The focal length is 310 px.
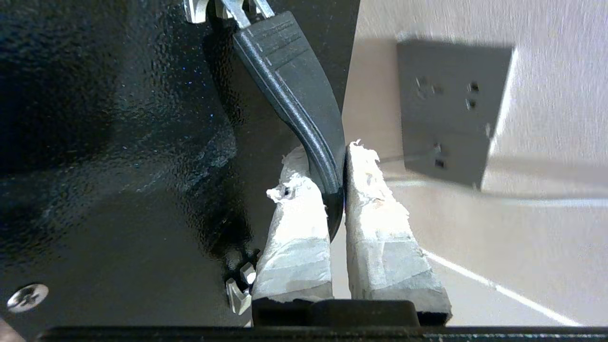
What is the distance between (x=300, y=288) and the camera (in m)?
0.075
